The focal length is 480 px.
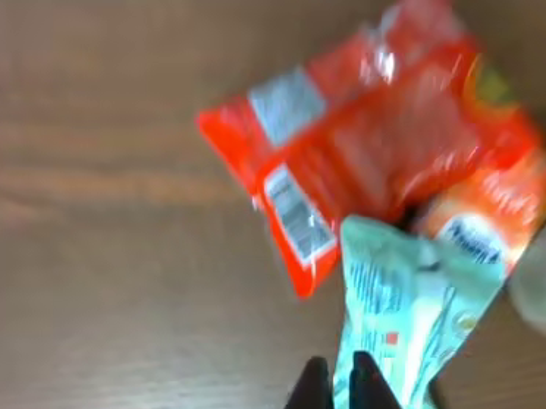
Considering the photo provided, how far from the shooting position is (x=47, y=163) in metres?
0.27

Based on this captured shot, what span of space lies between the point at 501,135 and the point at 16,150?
247 millimetres

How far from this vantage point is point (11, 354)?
0.25 m

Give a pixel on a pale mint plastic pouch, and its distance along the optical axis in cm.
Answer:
(416, 311), 20.3 cm

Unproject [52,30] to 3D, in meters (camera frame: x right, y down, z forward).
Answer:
(-0.119, -0.095, 0.278)

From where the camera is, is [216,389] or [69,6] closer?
[216,389]

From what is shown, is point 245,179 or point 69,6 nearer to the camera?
point 245,179

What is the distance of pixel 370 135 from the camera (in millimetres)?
218

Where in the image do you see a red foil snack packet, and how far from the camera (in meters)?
(364, 151), 0.217 meters

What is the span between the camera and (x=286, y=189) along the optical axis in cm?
22.5

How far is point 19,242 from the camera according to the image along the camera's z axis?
26.2cm

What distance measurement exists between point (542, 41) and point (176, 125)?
21.6 cm

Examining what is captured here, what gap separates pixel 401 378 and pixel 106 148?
19.0 centimetres

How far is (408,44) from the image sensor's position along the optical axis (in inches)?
8.78

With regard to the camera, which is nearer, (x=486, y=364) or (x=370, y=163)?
(x=370, y=163)

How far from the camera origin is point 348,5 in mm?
273

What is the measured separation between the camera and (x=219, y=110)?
0.841 feet

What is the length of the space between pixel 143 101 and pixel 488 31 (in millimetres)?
200

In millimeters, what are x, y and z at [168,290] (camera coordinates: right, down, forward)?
(-54, 45, 255)
